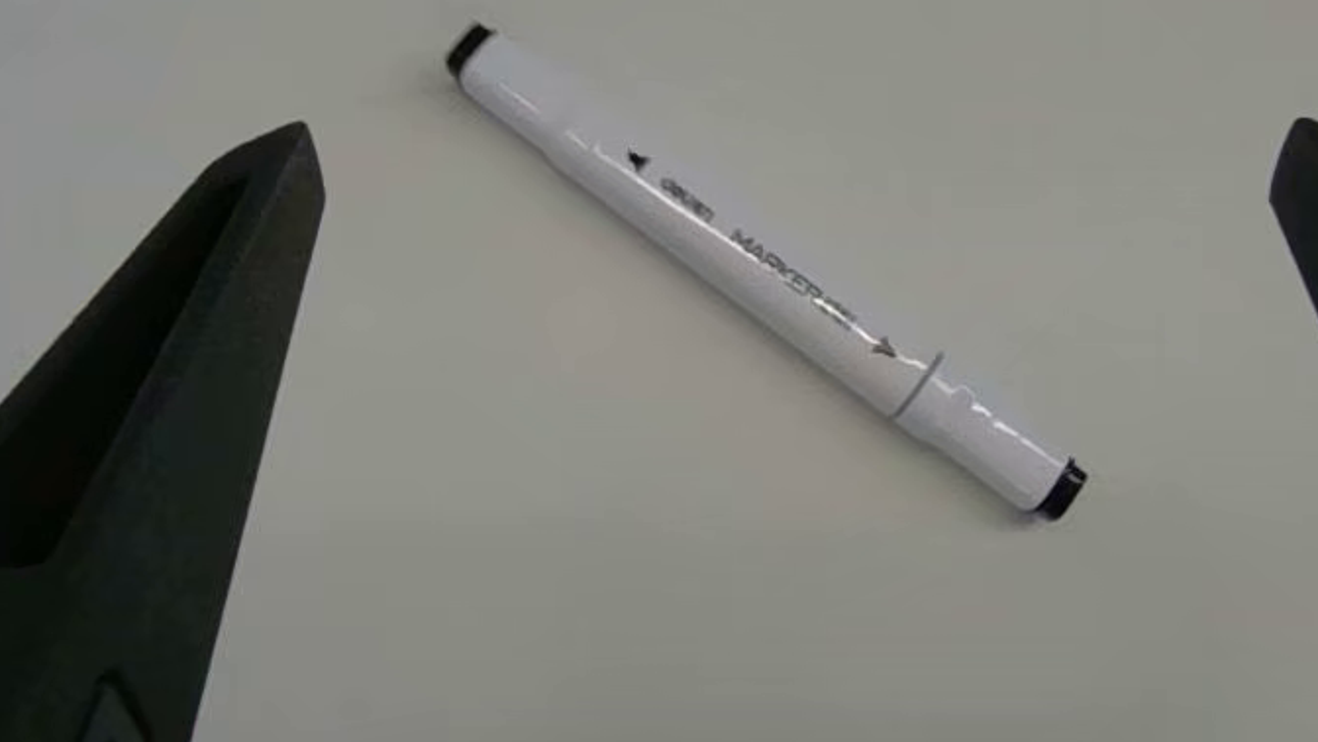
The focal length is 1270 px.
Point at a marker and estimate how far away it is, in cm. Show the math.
Position in the image: (520, 87)
Edge pixels: (458, 41), (1071, 502)
Apparent size = √((1071 − 458)² + (502 − 41)²) = 767 px
Physical size ≈ 15.3 cm
Depth = focal length × physical size / apparent size = 1270 × 15.3 / 767 = 25.3 cm
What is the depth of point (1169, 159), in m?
0.28
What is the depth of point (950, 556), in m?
0.25
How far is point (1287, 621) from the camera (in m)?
0.25
